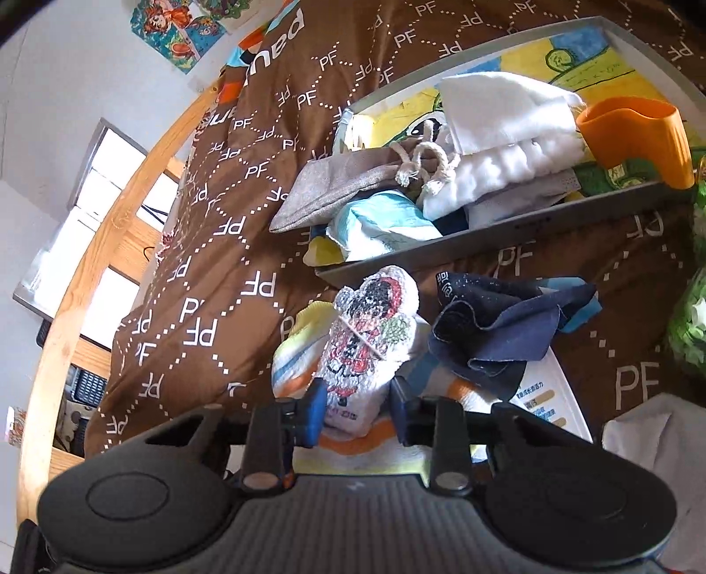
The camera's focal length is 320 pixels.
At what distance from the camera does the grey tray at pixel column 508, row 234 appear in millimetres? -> 189 millimeters
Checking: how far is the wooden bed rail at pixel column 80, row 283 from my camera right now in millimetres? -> 410 millimeters
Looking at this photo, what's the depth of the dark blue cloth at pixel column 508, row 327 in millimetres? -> 144 millimeters
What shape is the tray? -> The tray is rectangular.
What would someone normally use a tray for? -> A tray is normally used to hold or carry things.
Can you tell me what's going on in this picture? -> A black two-fingered gripper is over a bundled cloth with a colourful print, on a brown patterned fabric beside a tray of folded cloths and other items.
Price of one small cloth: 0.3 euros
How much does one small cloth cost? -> One small cloth costs 0.3 euros.
